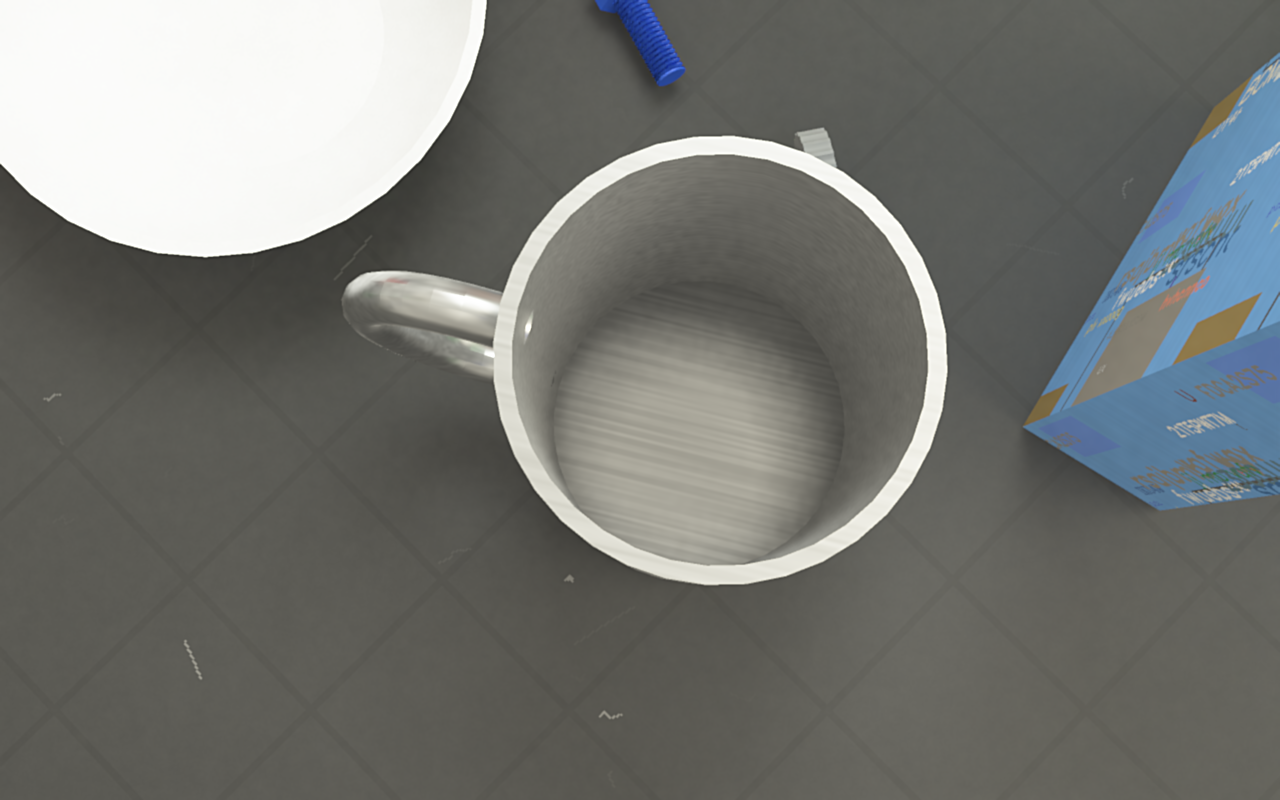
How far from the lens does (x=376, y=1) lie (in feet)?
1.16

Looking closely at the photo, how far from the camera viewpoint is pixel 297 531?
1.123ft

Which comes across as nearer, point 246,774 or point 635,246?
point 635,246

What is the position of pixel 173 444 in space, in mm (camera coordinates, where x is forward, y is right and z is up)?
(345, -111, -11)

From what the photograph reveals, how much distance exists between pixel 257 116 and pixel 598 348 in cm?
10.1

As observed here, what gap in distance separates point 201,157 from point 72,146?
2.9 centimetres

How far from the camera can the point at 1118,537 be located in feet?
1.12

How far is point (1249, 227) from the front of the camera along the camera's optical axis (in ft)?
0.82

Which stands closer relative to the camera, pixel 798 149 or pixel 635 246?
pixel 635 246

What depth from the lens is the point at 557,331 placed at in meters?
0.30

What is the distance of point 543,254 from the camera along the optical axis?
24.2 centimetres

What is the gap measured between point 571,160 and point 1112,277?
0.13 metres

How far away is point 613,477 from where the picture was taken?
0.34 metres

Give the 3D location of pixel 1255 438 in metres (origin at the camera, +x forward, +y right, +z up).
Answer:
(0.254, 0.108, -0.007)

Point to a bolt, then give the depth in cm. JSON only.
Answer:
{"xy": [647, 38], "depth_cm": 34.6}

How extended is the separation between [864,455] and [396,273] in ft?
0.34

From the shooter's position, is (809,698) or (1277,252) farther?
(809,698)

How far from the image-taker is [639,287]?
33.7 centimetres
